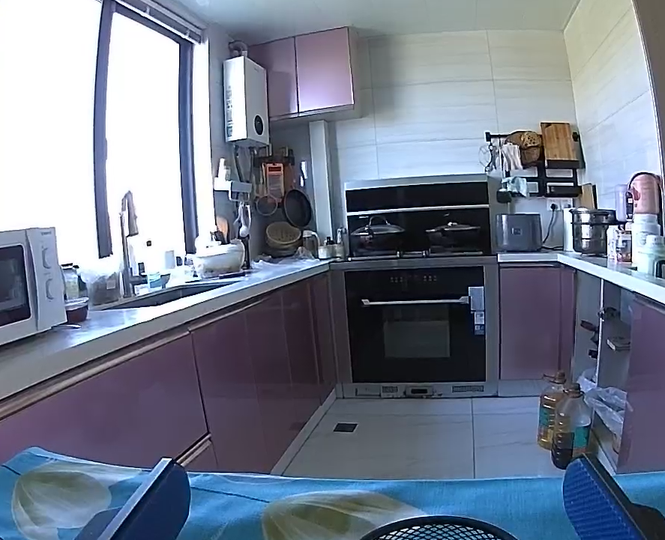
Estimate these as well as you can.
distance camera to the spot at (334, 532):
0.33 metres
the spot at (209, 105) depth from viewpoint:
2.47 metres
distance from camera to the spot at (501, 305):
2.35 metres
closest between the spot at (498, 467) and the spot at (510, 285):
the spot at (498, 467)
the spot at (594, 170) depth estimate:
2.41 metres
